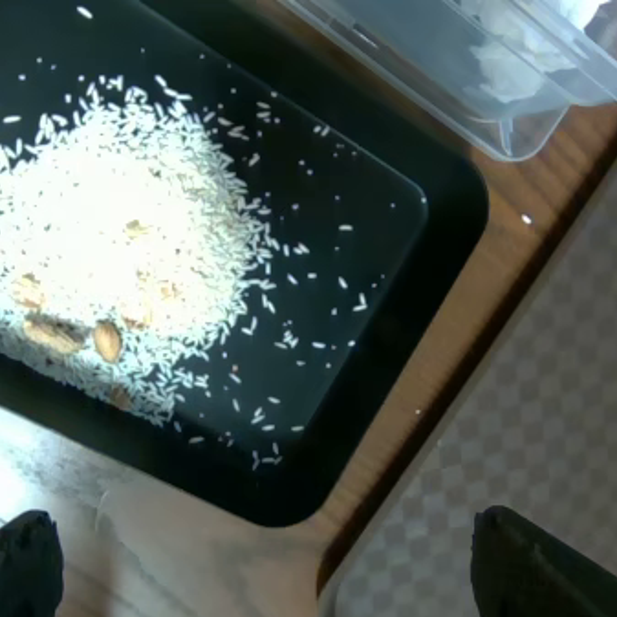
Q1. How far is the fingertip position from the black tray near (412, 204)? Use meters. Tell me briefly.
A1. My estimate: 0.235 m.

